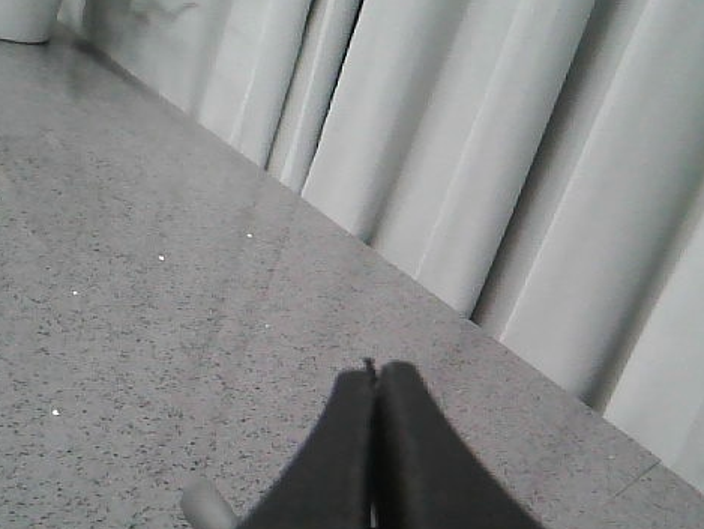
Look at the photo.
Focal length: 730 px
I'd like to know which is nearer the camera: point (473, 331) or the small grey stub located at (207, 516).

The small grey stub located at (207, 516).

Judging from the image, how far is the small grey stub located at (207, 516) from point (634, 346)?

About 52.4 centimeters.

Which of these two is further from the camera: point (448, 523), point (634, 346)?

Point (634, 346).

